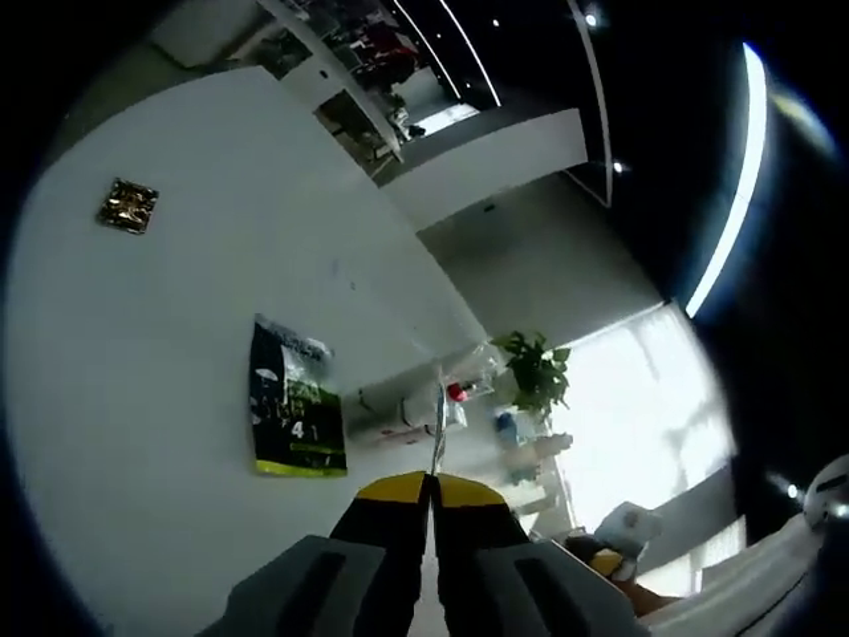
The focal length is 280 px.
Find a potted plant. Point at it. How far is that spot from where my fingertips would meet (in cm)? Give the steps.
Where the fingertips would meet: pixel (428, 456), depth: about 12.4 cm
Potted plant: pixel (535, 384), depth: about 104.7 cm
Forward = object depth - fingertip depth = 104.7 - 12.4 = 92.3 cm
Right of the fingertips: about 40.0 cm
Down from the fingertips: about 9.2 cm
Total distance = sqrt(forward^2 + right^2 + down^2) = sqrt(92.3^2 + 40.0^2 + 9.2^2) = 101.0 cm
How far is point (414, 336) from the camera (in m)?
0.62
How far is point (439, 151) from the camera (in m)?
2.09
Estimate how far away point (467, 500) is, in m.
0.08
